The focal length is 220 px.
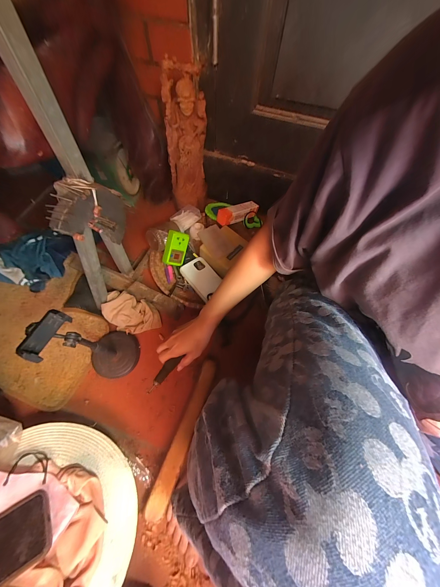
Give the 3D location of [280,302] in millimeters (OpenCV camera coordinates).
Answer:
(102, 15, 370)

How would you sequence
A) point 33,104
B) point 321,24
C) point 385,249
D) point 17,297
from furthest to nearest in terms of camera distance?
1. point 17,297
2. point 321,24
3. point 33,104
4. point 385,249

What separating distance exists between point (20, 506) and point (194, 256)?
583 millimetres

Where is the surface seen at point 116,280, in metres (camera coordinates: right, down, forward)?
(-0.290, -0.037, 0.618)

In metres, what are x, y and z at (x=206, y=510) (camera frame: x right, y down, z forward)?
(-0.009, 0.150, 0.152)

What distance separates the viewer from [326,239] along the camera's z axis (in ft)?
0.739

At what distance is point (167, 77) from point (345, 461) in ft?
2.093

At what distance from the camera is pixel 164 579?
0.389m

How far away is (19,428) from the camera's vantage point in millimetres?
398

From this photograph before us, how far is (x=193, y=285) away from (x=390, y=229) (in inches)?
18.43

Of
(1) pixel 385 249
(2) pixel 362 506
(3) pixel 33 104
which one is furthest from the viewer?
(3) pixel 33 104

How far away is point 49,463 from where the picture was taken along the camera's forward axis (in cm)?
37.8

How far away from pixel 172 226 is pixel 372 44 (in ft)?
1.777

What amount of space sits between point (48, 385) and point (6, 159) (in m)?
0.462

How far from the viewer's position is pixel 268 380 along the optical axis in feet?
0.635

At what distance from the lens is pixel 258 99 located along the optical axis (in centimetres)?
50.7

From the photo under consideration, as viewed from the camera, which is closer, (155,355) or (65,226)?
(65,226)

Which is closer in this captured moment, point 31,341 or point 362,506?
point 362,506

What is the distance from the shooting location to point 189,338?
426 mm

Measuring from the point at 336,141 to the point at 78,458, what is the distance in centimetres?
58.8

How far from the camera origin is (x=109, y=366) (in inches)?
20.17

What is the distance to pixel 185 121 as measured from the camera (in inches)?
19.84

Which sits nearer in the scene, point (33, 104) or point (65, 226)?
point (33, 104)
